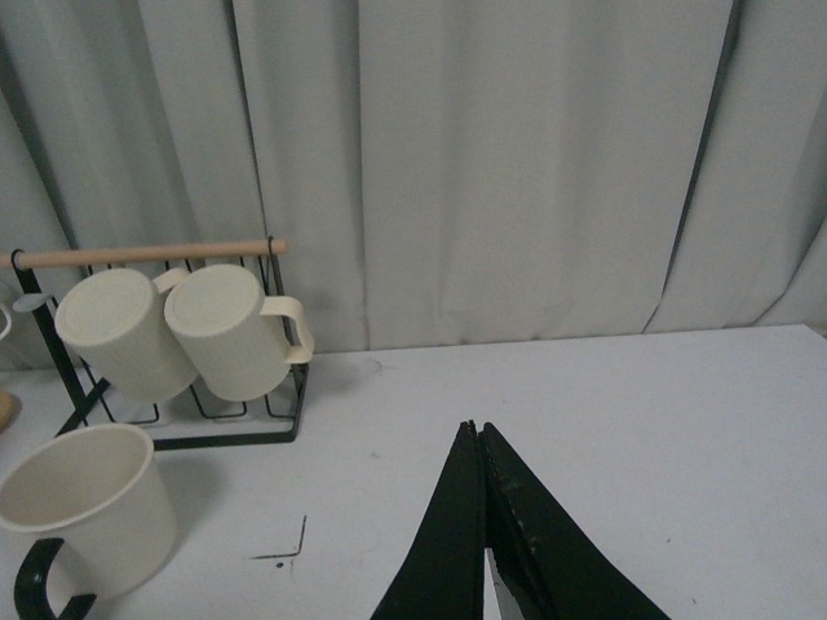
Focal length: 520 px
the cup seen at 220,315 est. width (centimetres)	8.6
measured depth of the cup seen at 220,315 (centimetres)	38.7
